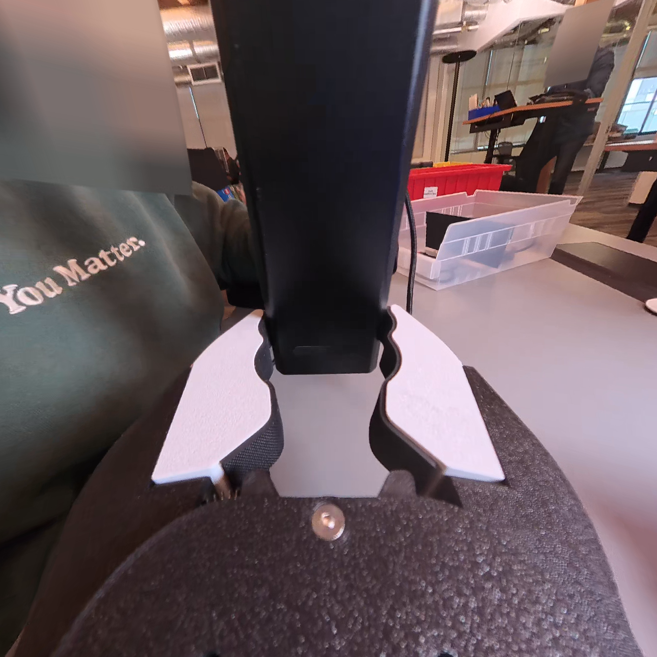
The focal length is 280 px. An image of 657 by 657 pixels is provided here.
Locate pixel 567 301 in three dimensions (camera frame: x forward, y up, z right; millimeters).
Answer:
(370, 36, 322)

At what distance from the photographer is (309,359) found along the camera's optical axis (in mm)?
125

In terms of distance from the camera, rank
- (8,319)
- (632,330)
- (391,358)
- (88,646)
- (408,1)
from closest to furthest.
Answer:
(88,646), (408,1), (391,358), (8,319), (632,330)

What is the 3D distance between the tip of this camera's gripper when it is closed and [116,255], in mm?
199

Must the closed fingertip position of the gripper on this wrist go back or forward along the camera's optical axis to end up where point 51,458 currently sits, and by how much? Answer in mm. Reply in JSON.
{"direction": "forward", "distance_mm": 21}

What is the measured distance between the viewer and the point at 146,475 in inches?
2.39

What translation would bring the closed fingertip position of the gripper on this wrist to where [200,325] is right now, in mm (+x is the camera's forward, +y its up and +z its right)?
(167, -5, -144)

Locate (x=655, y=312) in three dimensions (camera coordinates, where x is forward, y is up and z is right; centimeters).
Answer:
(33.1, 1.9, 39.3)

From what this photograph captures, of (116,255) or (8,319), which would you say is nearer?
(8,319)

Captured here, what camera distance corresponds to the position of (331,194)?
0.082 m

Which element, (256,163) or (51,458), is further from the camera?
(51,458)

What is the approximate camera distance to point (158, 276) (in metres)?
0.264

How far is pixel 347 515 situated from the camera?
0.051 metres

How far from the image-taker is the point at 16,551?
0.162m

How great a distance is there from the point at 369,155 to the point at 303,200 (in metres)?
0.022

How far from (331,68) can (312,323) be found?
0.076m

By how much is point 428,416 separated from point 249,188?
0.268 feet

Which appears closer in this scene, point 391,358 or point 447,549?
point 447,549

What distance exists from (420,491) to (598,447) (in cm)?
21.7

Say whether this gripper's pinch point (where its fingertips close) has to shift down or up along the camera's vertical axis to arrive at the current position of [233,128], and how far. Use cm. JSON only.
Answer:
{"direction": "up", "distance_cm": 4.4}

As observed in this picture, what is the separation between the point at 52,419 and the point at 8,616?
0.104 metres

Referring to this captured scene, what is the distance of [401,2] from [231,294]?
426mm

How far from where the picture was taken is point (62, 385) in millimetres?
173

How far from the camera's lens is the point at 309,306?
107mm

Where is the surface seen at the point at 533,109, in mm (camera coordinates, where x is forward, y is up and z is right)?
(2520, 2004, 1875)

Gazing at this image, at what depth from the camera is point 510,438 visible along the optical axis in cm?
6.8

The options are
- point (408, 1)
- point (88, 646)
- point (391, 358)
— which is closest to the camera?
point (88, 646)
